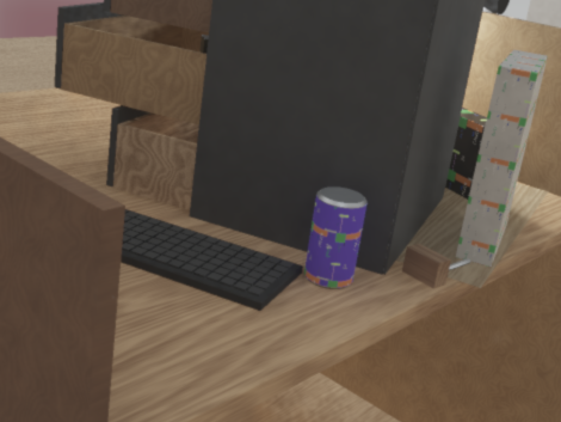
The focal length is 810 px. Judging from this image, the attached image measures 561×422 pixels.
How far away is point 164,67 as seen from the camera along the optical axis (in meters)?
1.182

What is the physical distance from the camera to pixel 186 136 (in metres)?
1.456

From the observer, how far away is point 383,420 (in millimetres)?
2053

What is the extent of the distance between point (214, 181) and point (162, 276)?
0.697 ft

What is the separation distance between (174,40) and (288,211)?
55.1cm

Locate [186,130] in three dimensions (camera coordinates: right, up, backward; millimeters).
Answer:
(-170, 144, -1450)

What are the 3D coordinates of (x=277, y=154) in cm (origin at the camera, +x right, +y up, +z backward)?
(-0.4, 7.9, -114.0)

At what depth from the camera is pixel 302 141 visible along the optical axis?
111.9 centimetres

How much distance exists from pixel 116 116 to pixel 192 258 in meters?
0.305

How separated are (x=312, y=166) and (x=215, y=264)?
0.198m

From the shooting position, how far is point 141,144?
48.70 inches

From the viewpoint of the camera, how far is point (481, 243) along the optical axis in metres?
1.204

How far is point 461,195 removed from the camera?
58.88 inches

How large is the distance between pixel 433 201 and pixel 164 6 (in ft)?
1.842

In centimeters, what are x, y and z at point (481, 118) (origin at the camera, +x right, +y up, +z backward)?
(37.0, 16.9, -148.3)

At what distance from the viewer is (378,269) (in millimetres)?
1131

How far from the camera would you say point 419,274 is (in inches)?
44.43

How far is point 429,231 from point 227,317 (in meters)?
0.470
